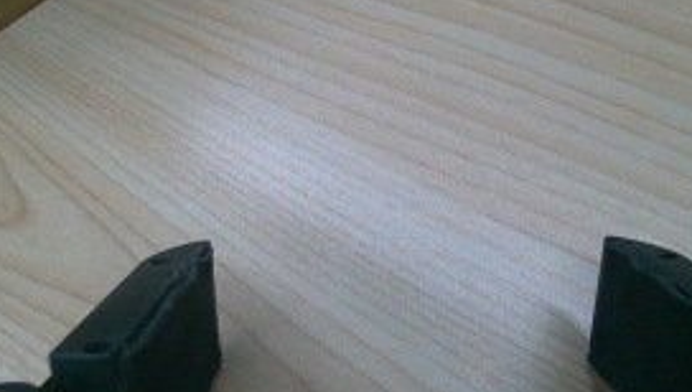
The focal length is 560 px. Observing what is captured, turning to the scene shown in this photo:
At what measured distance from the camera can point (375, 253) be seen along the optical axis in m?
0.112

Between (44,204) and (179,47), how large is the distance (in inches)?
2.10

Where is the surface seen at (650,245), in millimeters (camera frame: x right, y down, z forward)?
(46, 7, 81)

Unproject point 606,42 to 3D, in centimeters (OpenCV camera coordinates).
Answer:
(6.9, -4.0, 14.6)

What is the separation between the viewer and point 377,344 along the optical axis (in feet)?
0.333

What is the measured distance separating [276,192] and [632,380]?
3.04 inches

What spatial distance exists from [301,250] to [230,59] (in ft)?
0.196

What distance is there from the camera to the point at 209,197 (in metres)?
0.121

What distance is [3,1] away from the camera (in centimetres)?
15.1

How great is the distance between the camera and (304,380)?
0.323ft

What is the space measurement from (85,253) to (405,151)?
0.072 m

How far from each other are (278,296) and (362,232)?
2.2 cm

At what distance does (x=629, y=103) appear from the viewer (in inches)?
5.26

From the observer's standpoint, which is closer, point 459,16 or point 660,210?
point 660,210

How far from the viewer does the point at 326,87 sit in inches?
5.47

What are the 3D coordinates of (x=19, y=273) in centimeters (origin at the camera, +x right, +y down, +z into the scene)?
(-6.6, 1.6, 11.2)

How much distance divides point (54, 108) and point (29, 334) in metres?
0.059

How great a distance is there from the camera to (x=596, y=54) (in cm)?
14.3

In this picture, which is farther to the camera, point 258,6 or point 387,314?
point 258,6

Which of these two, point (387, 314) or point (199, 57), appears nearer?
point (387, 314)

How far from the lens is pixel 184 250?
0.277ft
